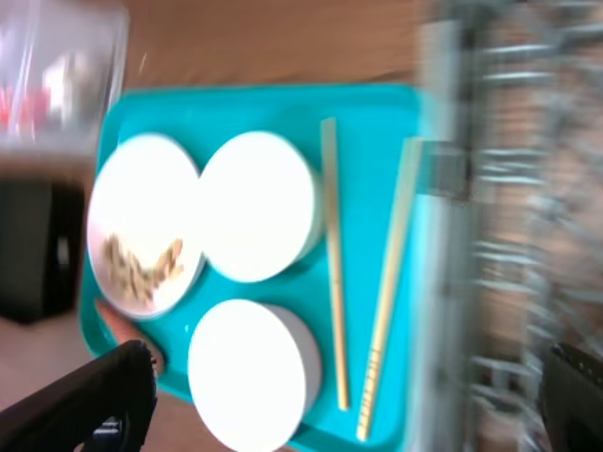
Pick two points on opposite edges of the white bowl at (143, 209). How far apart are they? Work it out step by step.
Physical span: about 19.4 cm
Opposite edges: (137, 136), (148, 317)
Span in pixels = sqrt((148 - 137)^2 + (317 - 136)^2) = 181 px
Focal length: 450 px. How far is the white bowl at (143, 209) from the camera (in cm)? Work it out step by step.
Depth = focal length * physical span / span in pixels = 450 * 19.4 / 181 = 48.2 cm
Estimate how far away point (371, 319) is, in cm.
35.6
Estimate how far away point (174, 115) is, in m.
0.484
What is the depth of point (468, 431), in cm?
29.3
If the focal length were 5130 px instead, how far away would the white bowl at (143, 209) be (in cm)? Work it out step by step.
Depth = focal length * physical span / span in pixels = 5130 * 19.4 / 181 = 549.8 cm
